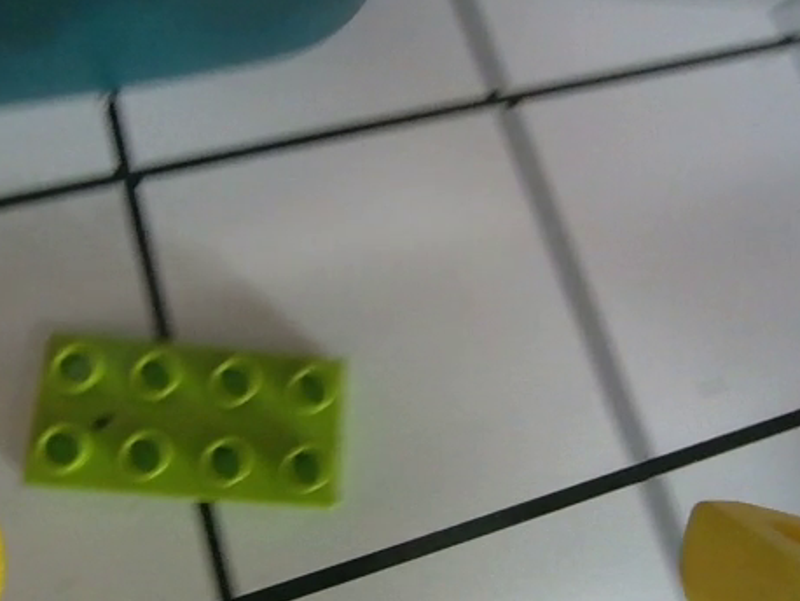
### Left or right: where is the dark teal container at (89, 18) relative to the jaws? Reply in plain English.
Measured against the claw, the dark teal container at (89, 18) lies left.

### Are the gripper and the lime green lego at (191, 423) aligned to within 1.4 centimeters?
No

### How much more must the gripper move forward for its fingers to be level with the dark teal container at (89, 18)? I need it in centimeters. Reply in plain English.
The forward distance from the fingertips along the gripper's axis to the dark teal container at (89, 18) is 6.8 centimeters.

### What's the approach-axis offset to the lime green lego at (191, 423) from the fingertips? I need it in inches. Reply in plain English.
The lime green lego at (191, 423) lies ahead of the gripper tips, along the gripper axis, by 1.7 inches.

